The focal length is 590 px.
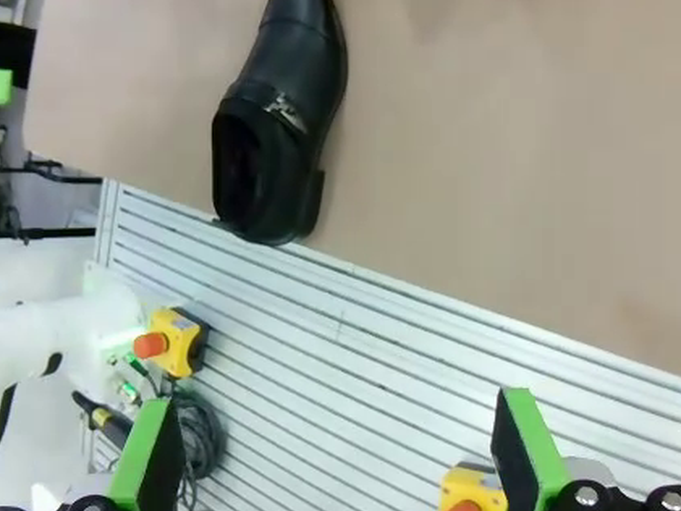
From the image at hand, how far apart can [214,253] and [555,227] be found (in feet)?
1.742

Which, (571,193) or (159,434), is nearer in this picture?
(159,434)

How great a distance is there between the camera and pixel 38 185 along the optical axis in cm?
251.8

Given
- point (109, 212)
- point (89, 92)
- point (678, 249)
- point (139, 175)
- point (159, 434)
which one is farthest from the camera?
point (109, 212)

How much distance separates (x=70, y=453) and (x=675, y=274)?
1.255 m

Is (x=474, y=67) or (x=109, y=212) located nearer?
(x=474, y=67)

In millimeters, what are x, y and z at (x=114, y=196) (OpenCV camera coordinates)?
(-394, -102, 970)

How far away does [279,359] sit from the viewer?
2.596 feet

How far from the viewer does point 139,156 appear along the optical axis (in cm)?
71.1

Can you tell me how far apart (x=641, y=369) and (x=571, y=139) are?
26.1 centimetres

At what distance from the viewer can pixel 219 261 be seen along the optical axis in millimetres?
839

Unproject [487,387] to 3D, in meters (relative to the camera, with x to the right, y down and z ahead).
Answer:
(0.164, 0.147, 0.631)

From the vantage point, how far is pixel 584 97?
426mm

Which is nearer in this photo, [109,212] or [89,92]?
[89,92]

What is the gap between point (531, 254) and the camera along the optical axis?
462mm

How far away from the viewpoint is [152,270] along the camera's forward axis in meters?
0.921

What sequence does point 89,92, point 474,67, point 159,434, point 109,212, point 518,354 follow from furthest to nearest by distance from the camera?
point 109,212, point 89,92, point 518,354, point 474,67, point 159,434

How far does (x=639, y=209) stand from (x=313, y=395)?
0.493 m

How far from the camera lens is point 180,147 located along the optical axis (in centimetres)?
66.8

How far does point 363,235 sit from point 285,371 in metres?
0.312

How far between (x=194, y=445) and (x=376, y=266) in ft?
1.639

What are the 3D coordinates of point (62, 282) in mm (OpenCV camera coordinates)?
(-599, 60, 1172)

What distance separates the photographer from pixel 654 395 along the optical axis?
52.9 centimetres
